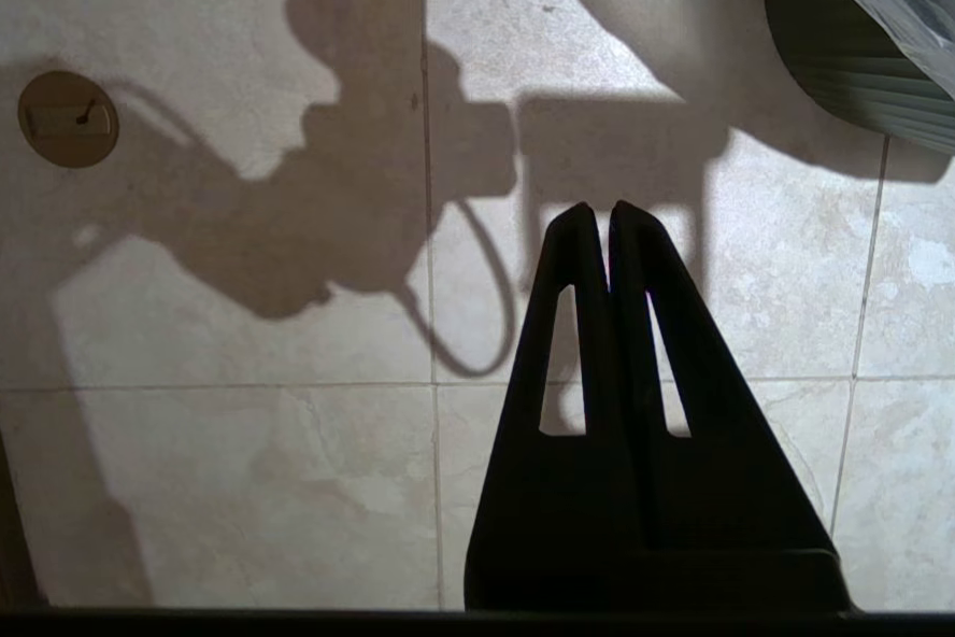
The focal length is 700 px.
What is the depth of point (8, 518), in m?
0.49
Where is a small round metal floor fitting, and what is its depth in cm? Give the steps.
Position in the image: (69, 118)
Endpoints: (18, 119), (117, 119)
Size in pixels = 117 - 18 = 99 px
Real size ≈ 6.0 cm
Depth = focal length × real size / size in pixels = 700 × 6.0 / 99 = 42.4 cm
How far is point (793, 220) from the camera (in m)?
0.47
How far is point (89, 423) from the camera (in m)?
0.49
